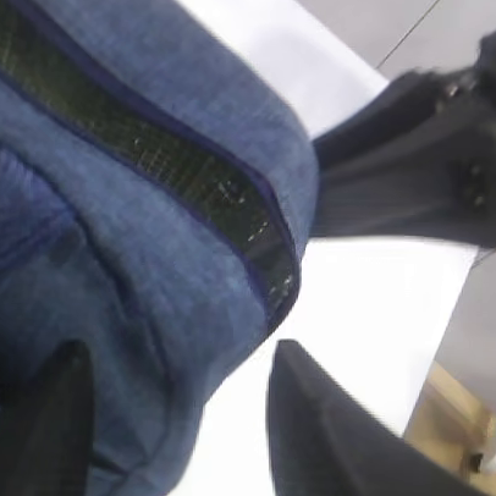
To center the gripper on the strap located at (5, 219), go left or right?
Left, judging by the image.
